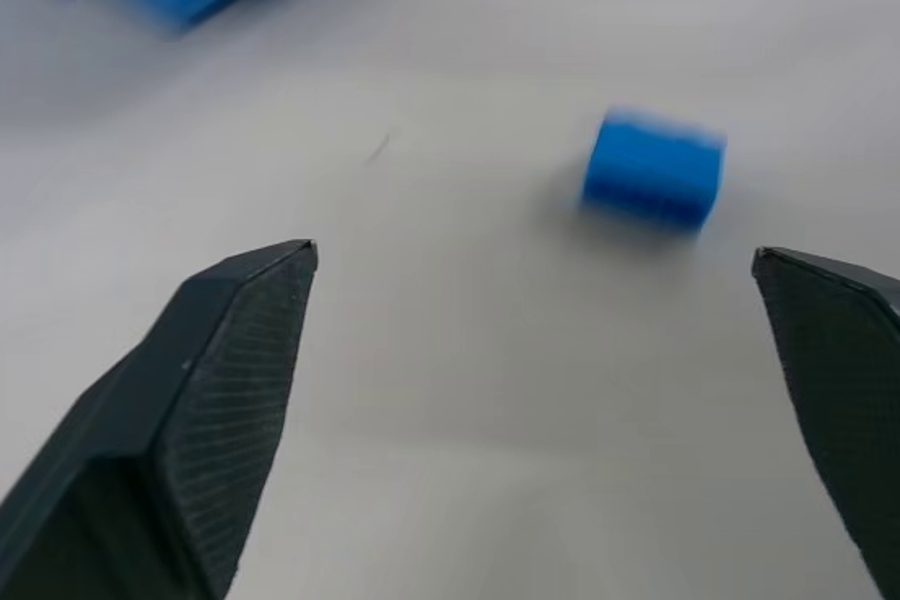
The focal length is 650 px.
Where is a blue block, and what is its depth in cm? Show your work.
Position in the image: (653, 171)
Edge pixels: (593, 154), (718, 189)
Size in the image = √((718 - 593)² + (189 - 154)²) = 130 px
Actual size ≈ 3.1 cm
Distance from the camera = focal length × actual size / size in the image = 650 × 3.1 / 130 = 15.5 cm
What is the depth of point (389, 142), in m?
0.176
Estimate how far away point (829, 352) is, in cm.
8.0
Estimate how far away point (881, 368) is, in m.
0.070
